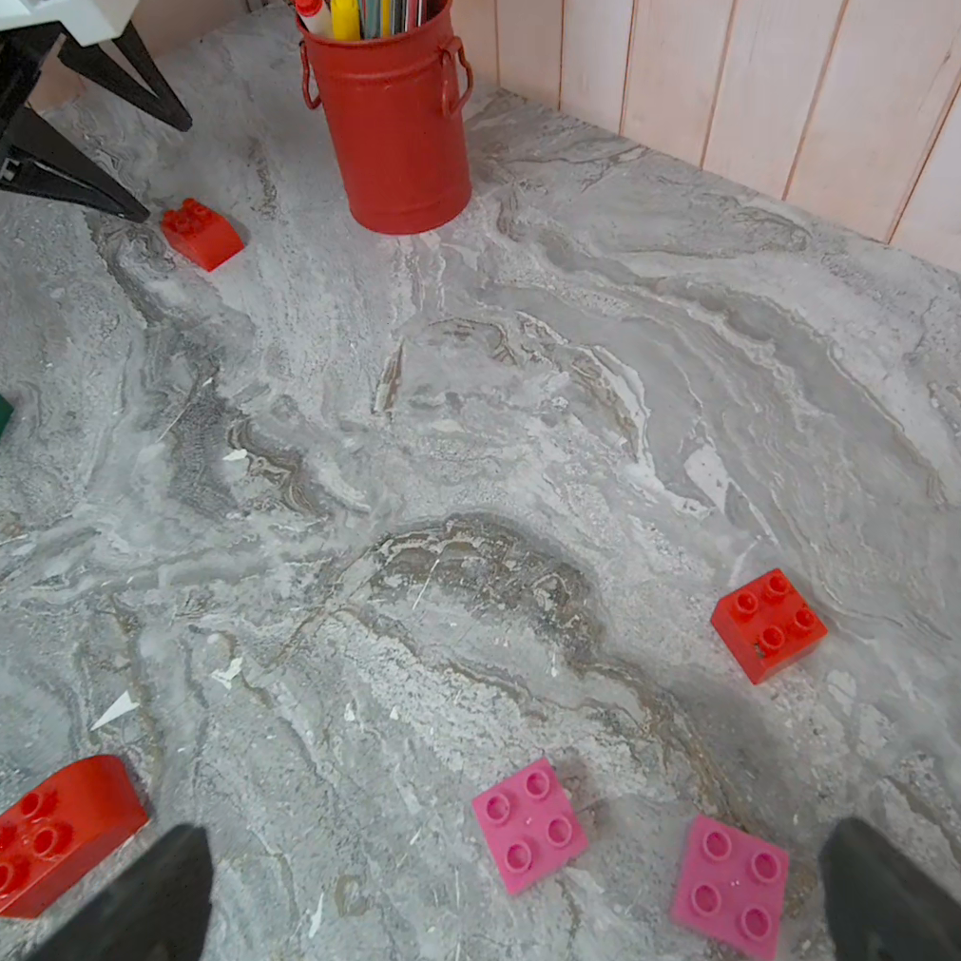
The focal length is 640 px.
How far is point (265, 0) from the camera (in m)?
0.726
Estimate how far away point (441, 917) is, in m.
0.234
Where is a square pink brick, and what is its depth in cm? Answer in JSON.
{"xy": [523, 811], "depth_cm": 23.3}
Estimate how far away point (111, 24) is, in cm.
31.7
